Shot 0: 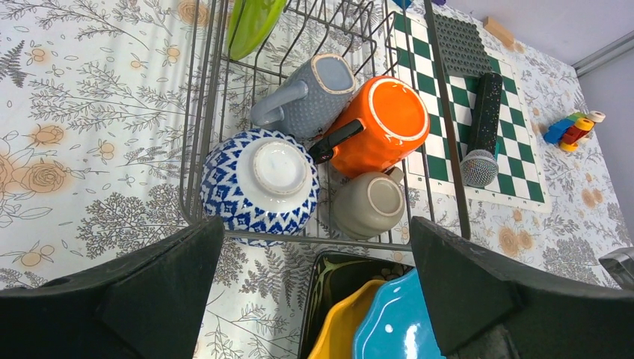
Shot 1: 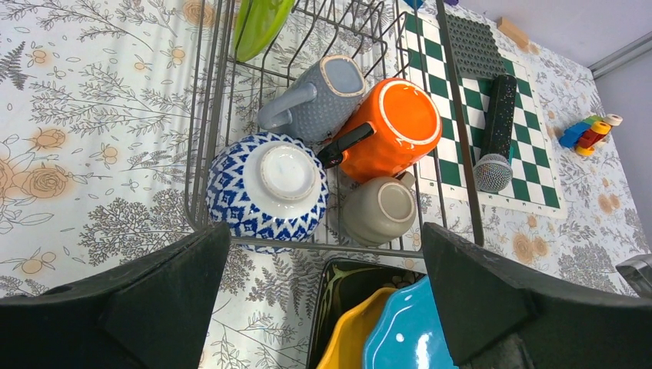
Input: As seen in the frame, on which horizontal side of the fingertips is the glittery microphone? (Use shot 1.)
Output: right
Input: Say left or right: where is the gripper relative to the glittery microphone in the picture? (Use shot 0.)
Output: left
